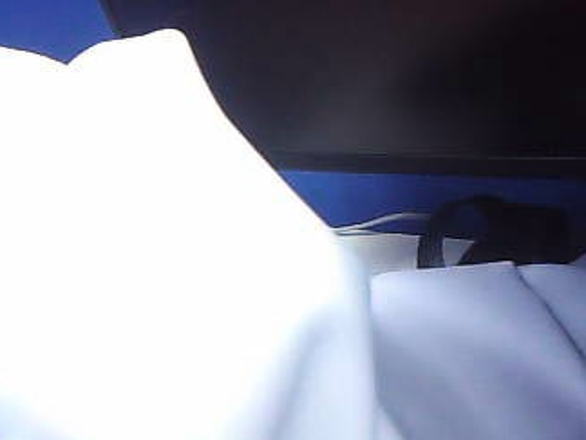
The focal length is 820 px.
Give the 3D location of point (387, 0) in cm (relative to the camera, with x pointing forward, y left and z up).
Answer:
(37.4, -4.2, 9.8)

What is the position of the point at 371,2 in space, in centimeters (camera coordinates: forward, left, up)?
(37.9, -3.6, 9.9)

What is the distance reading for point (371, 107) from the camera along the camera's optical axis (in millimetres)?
417

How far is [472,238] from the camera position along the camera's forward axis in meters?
0.59

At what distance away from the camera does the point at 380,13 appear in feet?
1.25

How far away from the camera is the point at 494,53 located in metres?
0.36

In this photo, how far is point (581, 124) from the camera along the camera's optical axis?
0.36 meters

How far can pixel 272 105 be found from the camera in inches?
17.74

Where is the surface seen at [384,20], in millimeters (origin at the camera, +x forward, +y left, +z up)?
(381, -41, 91)

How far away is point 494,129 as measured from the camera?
0.39 metres

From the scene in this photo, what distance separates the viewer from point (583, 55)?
1.126 ft

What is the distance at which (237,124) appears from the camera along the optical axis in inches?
18.65
